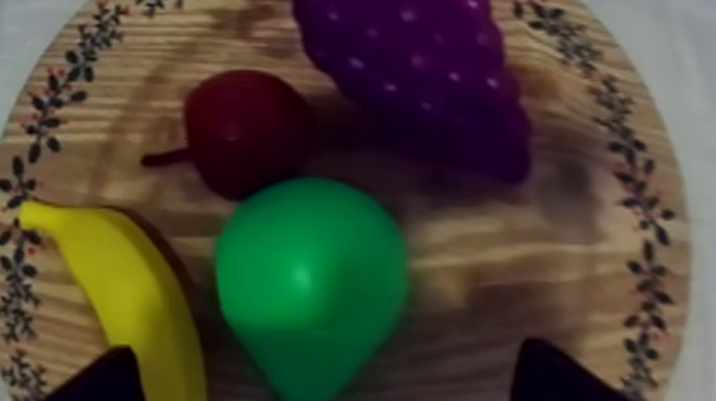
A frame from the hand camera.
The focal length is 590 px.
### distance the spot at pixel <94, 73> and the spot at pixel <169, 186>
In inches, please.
Roughly 2.4 in in a straight line.

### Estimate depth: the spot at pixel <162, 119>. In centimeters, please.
Close to 23.0 cm.

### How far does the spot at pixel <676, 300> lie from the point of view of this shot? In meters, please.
Around 0.226 m.

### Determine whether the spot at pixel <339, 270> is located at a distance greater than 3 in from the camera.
yep

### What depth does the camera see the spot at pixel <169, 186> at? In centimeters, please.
The spot at pixel <169, 186> sits about 22.8 cm away.

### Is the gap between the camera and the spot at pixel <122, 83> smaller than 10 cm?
nope

